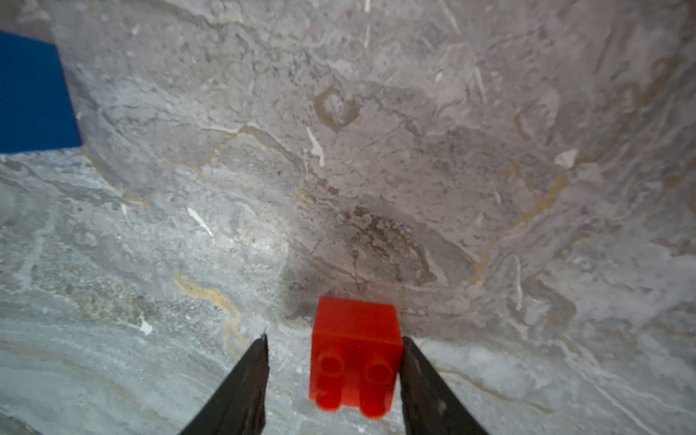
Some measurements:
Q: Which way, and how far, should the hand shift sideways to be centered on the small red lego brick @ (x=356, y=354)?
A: Roughly 0.3 inches to the right.
